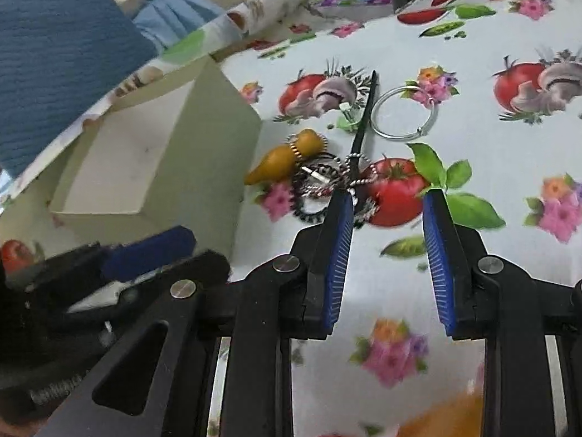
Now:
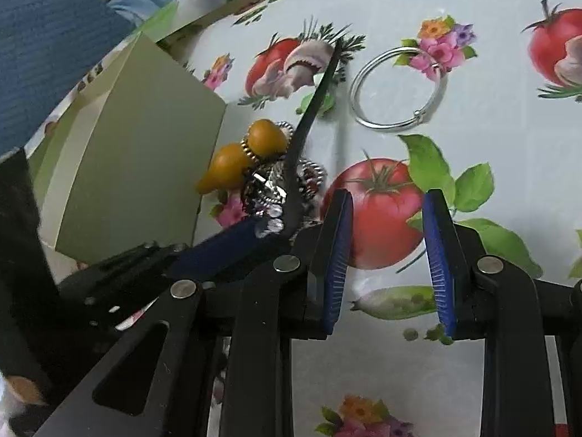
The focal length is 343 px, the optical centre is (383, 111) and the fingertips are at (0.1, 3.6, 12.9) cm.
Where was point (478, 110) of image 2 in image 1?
[460, 127]
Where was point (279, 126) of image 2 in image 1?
[318, 135]
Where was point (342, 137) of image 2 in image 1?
[365, 144]
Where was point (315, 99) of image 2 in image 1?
[342, 119]
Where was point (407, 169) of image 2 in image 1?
[414, 164]
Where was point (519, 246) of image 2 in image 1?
[489, 208]
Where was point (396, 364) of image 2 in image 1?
[413, 289]
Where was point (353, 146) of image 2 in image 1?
[374, 150]
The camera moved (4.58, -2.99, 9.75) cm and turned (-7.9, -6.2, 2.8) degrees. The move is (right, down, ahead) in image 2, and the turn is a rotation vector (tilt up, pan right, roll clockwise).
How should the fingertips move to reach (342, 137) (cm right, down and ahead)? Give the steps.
Same point in image 1: (365, 144)
Lens distortion: small
Without the rotation = (365, 144) rotated by (7.9, 6.2, -2.8) degrees = (403, 97)
Shift in x = 403 - 342 = 61 px
Pixels from centre = 403 - 383 = 20 px
Depth = (focal length * move right - pixels from centre * move ahead) / shift = (343 * 4.58 - 20 * 9.75) / 61 = (1570.94 - 195) / 61 = 1375.94 / 61 = 22.6 cm
Right of the camera = (x - centre x) * depth / focal length = (342 - 383) * 22.6 / 343 = -2.7 cm
Down from the camera = (y - centre y) * depth / focal length = (137 - 111) * 22.6 / 343 = 1.7 cm
From the fingertips = (right, down, depth) - fingertips = (-2.7, 1.7, 22.6) - (0.1, 3.6, 12.9) = (-2.8, -1.9, 9.7) cm
Between the fingers? no
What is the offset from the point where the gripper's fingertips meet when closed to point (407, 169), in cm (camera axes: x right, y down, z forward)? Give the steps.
Same point in image 1: (414, 164)
Lens distortion: small
Without the rotation = (414, 164) rotated by (7.9, 6.2, -2.8) degrees = (453, 114)
Shift in y = 114 - 169 = -55 px
Pixels from centre = 114 - 111 = 3 px
Depth = (focal length * move down - pixels from centre * move ahead) / shift = (343 * (-2.99) - 3 * 9.75) / (-55) = (-1025.57 - 29.25) / (-55) = -1054.82 / (-55) = 19.2 cm
Right of the camera = (x - centre x) * depth / focal length = (407 - 383) * 19.2 / 343 = 1.3 cm
Down from the camera = (y - centre y) * depth / focal length = (169 - 111) * 19.2 / 343 = 3.2 cm
From the fingertips = (right, down, depth) - fingertips = (1.3, 3.2, 19.2) - (0.1, 3.6, 12.9) = (1.2, -0.4, 6.3) cm
Between the fingers? no
